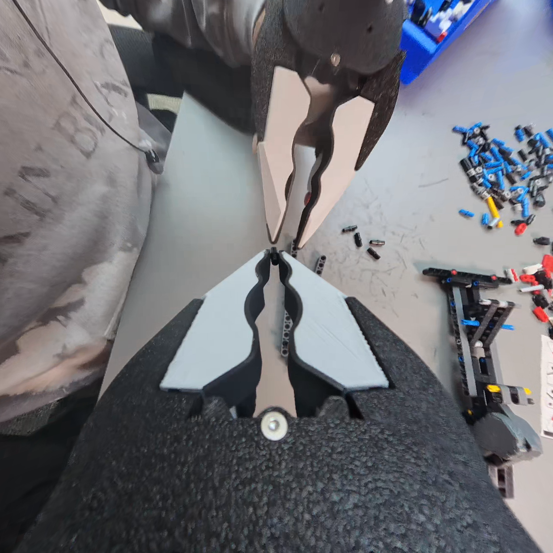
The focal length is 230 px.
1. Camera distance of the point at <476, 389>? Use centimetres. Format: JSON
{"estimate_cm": 23.1}
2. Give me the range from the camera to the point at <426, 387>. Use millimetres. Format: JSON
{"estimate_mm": 64}
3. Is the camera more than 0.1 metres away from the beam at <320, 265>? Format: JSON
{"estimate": true}
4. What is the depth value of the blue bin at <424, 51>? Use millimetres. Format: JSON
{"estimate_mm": 255}
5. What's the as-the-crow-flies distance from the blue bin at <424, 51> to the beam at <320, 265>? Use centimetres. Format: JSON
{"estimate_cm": 26.2}
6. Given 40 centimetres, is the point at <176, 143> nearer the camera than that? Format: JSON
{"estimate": true}
